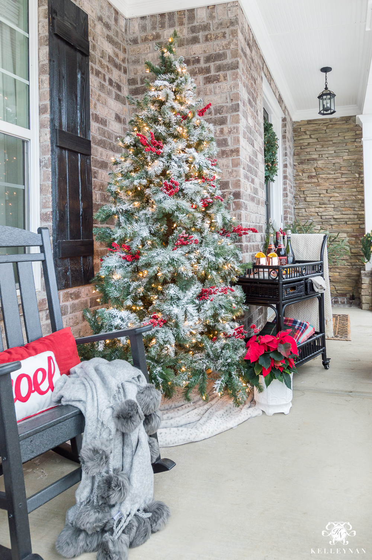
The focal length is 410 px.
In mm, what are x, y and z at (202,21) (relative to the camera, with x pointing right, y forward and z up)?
(126, 3025, 1922)

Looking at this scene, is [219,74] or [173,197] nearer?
[173,197]

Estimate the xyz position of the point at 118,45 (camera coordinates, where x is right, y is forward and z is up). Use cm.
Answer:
(-52, 312, 180)

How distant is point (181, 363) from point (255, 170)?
1931 mm

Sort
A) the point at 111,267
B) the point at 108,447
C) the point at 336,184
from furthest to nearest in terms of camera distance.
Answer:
1. the point at 336,184
2. the point at 111,267
3. the point at 108,447

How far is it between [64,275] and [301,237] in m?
1.97

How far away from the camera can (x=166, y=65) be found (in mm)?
2389

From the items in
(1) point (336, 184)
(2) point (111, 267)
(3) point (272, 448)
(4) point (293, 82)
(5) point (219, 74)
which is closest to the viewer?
(3) point (272, 448)

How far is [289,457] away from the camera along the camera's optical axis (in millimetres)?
1790

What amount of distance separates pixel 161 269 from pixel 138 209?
402mm

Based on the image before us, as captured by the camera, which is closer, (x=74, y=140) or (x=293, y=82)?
(x=74, y=140)

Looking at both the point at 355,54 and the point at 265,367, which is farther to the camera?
the point at 355,54

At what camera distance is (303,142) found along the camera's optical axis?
6328mm

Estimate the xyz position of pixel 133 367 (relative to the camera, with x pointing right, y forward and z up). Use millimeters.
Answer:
(-207, 1594, -344)

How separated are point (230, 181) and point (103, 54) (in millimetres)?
1274

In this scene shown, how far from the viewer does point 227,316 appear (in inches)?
94.5

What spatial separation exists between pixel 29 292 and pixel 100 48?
6.70 feet

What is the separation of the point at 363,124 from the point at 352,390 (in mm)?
4525

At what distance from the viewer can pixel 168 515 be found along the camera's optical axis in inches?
55.0

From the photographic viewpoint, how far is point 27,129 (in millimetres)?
2293

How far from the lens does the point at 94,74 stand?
9.12 ft

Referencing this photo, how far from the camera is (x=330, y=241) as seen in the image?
5996 mm

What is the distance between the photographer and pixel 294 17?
3.59 m
